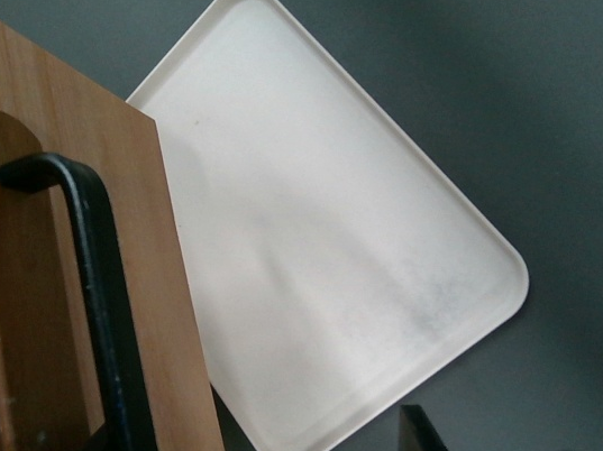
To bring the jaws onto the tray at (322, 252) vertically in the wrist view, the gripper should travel 34 mm up.
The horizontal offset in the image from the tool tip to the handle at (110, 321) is 42 mm to the left.
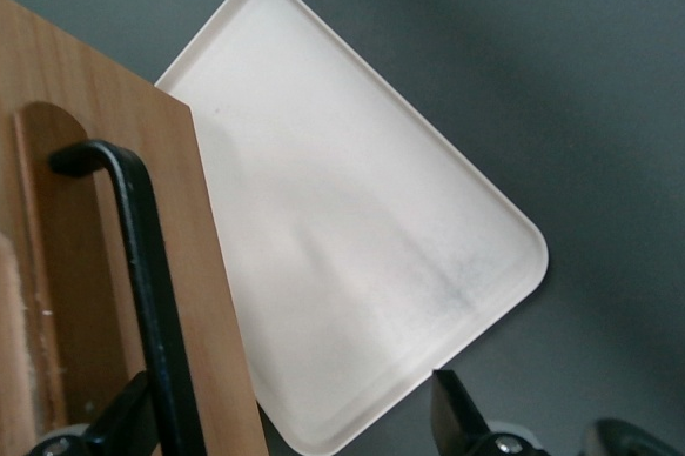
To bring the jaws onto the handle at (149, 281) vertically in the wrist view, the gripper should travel 37 mm up.
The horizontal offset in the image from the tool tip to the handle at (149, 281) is 42 mm to the left.
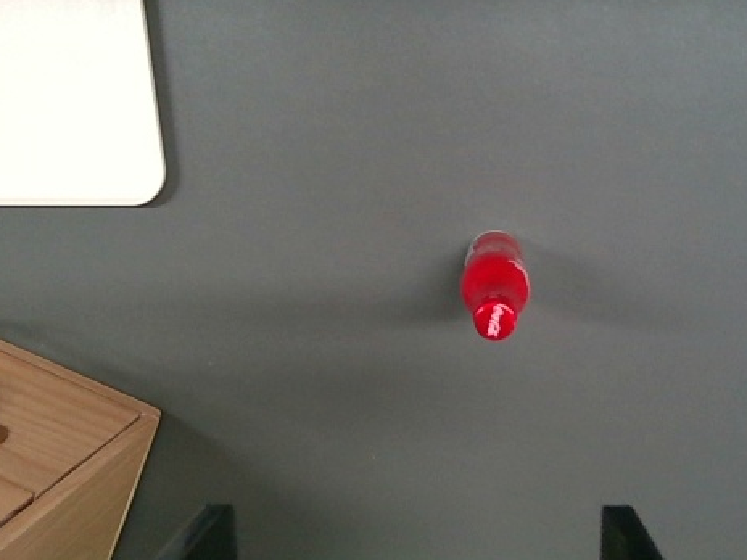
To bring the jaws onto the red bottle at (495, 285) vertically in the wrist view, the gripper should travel 31 mm up.
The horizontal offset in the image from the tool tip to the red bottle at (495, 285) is 39 mm to the right.
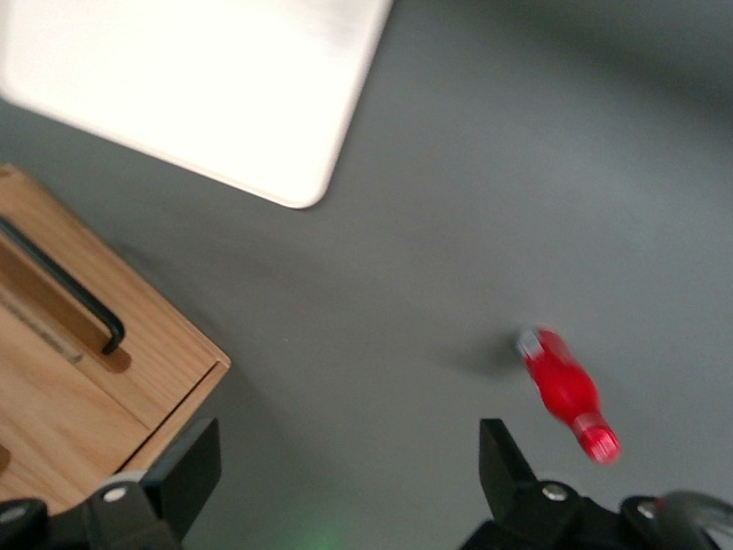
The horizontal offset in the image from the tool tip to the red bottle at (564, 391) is 186 mm to the right.
